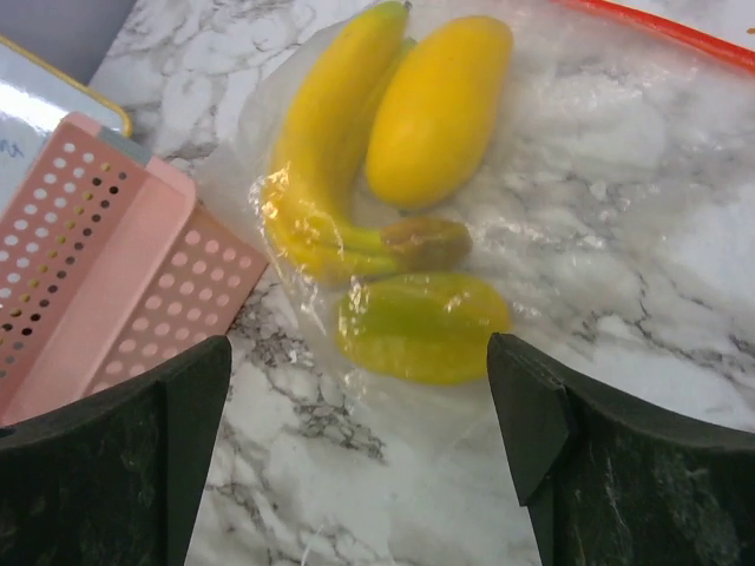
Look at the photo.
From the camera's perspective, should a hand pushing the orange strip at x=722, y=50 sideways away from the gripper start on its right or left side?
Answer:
Left
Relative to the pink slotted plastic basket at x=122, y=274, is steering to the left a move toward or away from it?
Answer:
Toward
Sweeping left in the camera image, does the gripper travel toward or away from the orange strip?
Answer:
Away from
